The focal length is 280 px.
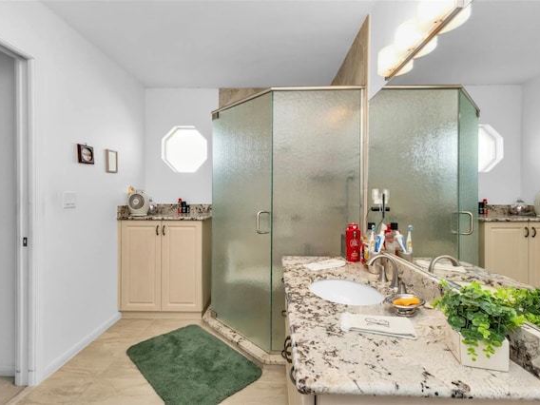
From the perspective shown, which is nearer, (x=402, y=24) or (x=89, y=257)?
(x=402, y=24)

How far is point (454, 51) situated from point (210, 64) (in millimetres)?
2076

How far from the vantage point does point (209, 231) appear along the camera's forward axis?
9.67 ft

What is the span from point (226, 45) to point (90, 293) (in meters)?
2.28

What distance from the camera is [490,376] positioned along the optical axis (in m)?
0.66

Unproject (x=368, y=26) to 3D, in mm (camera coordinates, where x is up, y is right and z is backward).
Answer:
(1172, 652, -1895)

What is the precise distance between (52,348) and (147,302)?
87cm

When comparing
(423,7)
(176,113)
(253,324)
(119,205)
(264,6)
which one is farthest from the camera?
(176,113)

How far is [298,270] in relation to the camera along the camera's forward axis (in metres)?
1.54

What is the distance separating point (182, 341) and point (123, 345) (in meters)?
0.46

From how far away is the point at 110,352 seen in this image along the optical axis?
2.09 m

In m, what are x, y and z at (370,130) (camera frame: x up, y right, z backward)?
(0.45, 0.62, -1.78)

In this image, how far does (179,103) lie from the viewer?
314 cm

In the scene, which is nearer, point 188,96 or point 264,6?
point 264,6

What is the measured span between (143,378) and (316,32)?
267cm

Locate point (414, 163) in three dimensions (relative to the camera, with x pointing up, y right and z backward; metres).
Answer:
(0.18, 0.66, -1.31)

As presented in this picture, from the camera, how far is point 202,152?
3.22 metres

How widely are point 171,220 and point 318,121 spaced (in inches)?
64.5

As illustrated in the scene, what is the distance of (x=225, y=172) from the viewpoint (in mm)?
2372

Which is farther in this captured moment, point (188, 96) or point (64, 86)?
point (188, 96)

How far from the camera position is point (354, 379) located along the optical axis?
2.05 feet

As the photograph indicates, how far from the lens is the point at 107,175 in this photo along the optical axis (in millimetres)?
2456

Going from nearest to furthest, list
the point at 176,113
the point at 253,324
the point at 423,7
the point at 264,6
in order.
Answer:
1. the point at 423,7
2. the point at 264,6
3. the point at 253,324
4. the point at 176,113
